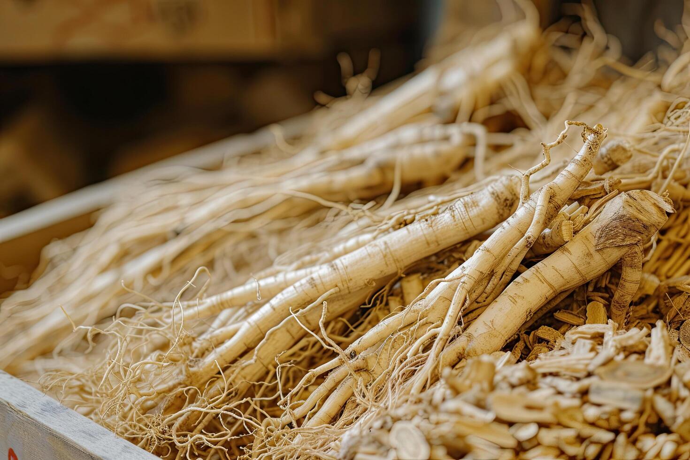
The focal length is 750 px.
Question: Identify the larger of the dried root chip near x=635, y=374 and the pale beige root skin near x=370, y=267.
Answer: pale beige root skin

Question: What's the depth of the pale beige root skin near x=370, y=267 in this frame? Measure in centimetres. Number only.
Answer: 35.2

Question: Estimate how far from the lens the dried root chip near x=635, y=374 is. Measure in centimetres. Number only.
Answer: 26.5

